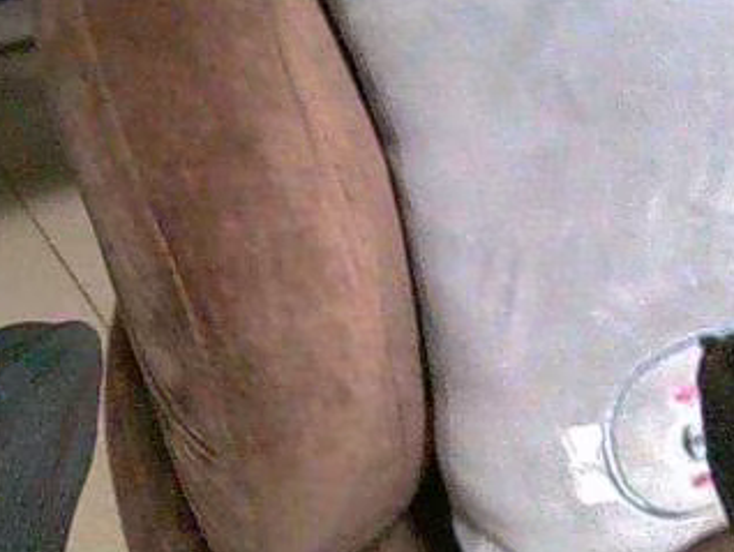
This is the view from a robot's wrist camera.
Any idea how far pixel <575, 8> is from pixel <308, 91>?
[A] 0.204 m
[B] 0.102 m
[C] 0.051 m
B
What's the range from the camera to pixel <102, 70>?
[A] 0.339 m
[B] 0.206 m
A
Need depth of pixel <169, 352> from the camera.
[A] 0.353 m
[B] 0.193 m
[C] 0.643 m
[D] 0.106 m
A
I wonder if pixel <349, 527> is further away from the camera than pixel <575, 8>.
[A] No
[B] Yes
B
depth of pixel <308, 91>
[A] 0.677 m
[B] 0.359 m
B
